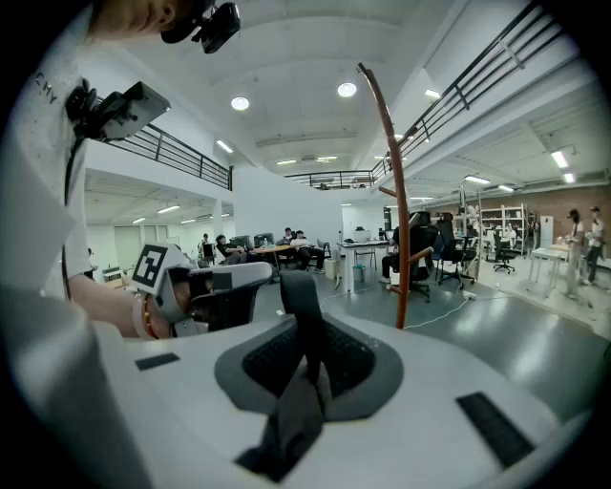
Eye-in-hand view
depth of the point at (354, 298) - 208.1 cm
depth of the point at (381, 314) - 155.2 cm
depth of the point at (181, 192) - 297.0 cm
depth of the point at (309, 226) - 468.1 cm
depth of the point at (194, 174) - 334.0 cm
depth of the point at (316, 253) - 351.2 cm
